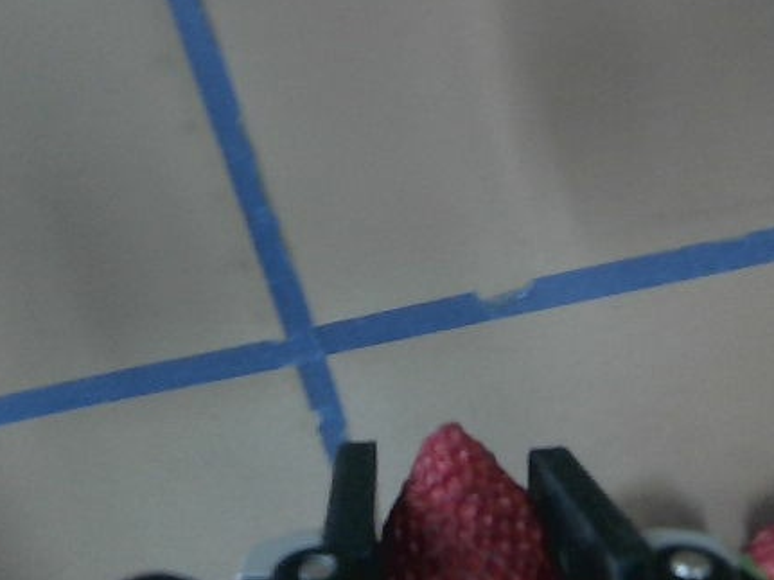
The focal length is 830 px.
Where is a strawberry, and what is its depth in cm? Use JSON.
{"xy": [462, 537], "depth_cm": 12.8}
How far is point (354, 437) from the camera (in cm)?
25.7
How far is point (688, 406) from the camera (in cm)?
24.0
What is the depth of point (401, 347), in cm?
24.6
